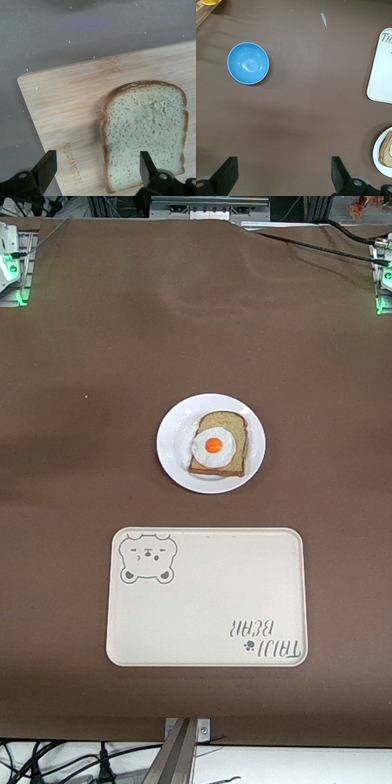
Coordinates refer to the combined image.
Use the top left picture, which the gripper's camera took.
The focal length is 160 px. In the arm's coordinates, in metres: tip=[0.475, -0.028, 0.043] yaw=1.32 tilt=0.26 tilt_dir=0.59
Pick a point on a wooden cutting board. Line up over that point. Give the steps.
Wooden cutting board: pixel (72, 98)
Spot straight below the gripper: (95, 138)
Offset right in the picture ≈ -0.023 m
Offset up in the picture ≈ 0.055 m
Picture right, in the arm's axes = (cos(yaw), sin(yaw)) = (cos(1.32), sin(1.32)) = (0.248, 0.969)
Picture up, in the arm's axes = (-sin(yaw), cos(yaw)) = (-0.969, 0.248)
Move = offset right × picture right + offset up × picture up = -0.023 × (0.248, 0.969) + 0.055 × (-0.969, 0.248) = (-0.059, -0.009) m
New position = tip + move = (0.475, -0.028) + (-0.059, -0.009) = (0.416, -0.037) m
Distance to move = √((-0.059)² + (-0.009)²) = 0.060 m
Lined up before moving (within 0.02 m)? 0.060 ≥ 0.02, so no
